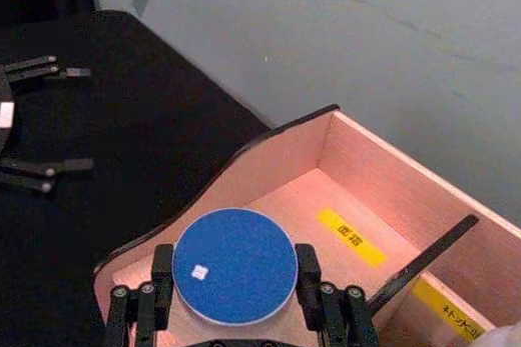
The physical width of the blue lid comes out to 47 millimetres.
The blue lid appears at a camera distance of 148 millimetres.
